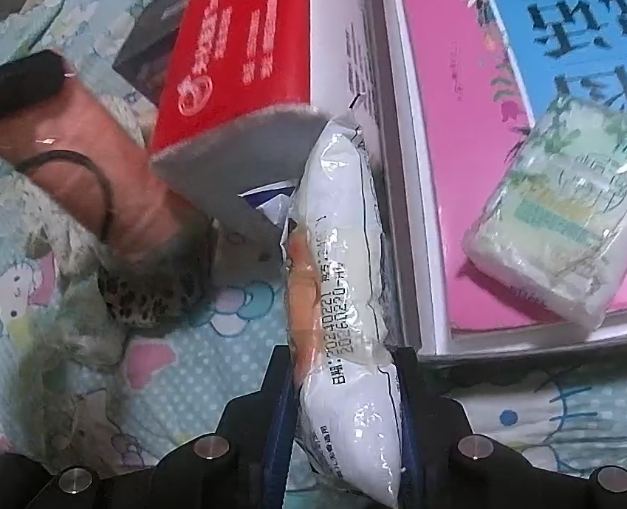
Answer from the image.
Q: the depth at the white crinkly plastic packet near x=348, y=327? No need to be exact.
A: Around 10 centimeters.
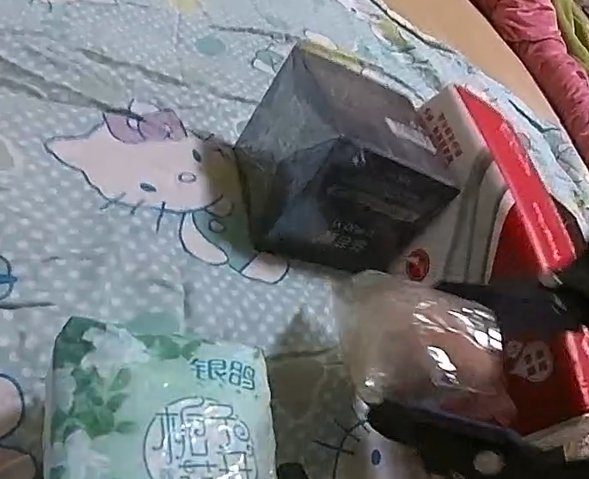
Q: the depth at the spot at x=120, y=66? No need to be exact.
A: Around 25 centimeters.
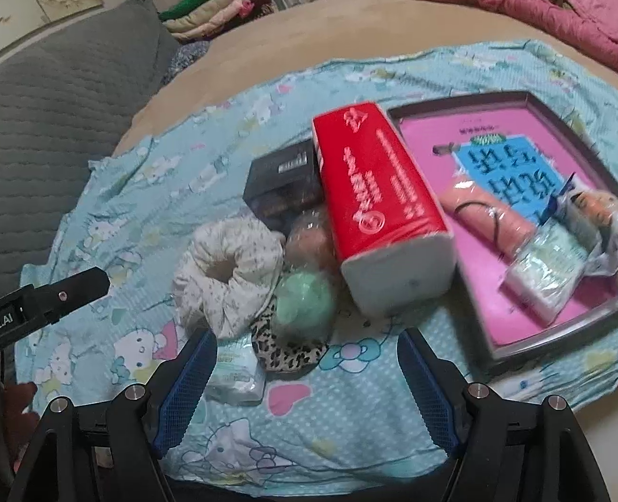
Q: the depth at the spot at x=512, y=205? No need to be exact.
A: Around 23 centimeters.
